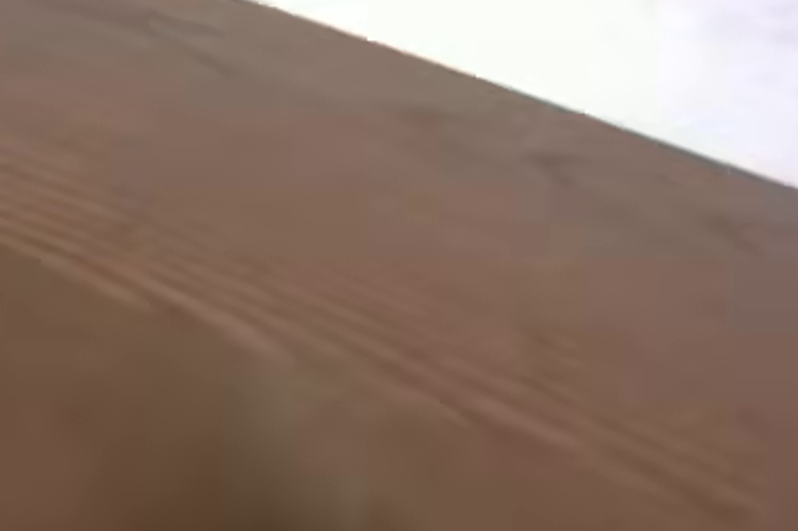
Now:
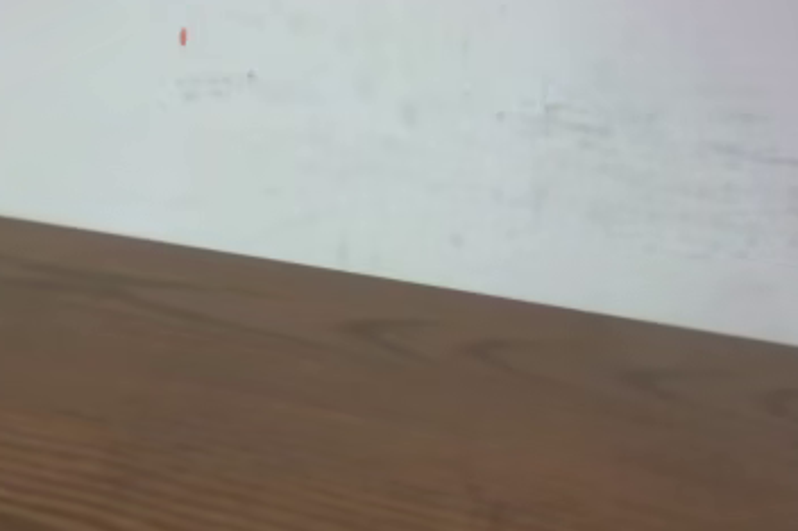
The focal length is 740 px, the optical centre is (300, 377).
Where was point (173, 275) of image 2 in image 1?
[213, 23]
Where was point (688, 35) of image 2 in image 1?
out of view
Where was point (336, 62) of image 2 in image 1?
out of view
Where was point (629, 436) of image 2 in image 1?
[696, 281]
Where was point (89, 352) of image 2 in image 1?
[106, 87]
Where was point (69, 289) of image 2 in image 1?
[92, 17]
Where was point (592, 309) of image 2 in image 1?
[679, 144]
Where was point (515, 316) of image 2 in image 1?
[592, 135]
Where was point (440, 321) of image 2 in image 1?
[508, 125]
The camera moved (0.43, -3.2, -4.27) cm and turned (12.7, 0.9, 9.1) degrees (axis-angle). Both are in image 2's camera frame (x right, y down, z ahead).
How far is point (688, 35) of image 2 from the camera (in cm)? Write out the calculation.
Same point in image 1: out of view, so can't triangulate
Estimated depth ≈ 49.5 cm
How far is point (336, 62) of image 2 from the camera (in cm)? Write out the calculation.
Same point in image 1: out of view, so can't triangulate
Estimated depth ≈ 54.0 cm
